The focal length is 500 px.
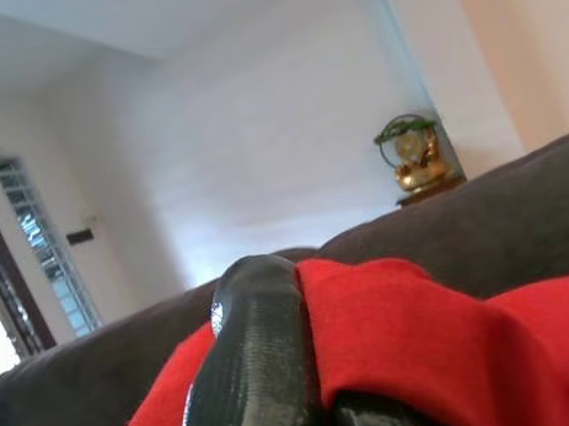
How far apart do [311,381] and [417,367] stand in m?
0.012

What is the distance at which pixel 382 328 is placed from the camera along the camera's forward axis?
62 mm

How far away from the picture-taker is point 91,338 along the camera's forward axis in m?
0.792

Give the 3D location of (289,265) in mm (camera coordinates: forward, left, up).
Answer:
(85, -1, -9)

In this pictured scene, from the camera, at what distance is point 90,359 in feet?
2.507

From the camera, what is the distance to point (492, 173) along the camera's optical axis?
23.72 inches

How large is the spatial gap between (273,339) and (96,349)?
79.5 centimetres

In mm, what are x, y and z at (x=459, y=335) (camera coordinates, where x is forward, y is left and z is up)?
(65, -23, -16)

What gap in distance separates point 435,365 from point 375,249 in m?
0.582

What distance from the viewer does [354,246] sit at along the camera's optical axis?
658mm

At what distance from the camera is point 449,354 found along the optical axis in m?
0.061

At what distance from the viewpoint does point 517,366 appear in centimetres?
6.9

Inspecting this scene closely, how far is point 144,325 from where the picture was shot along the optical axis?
756mm

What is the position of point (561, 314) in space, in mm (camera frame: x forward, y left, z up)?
(102, -56, -21)

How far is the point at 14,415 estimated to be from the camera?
0.799m
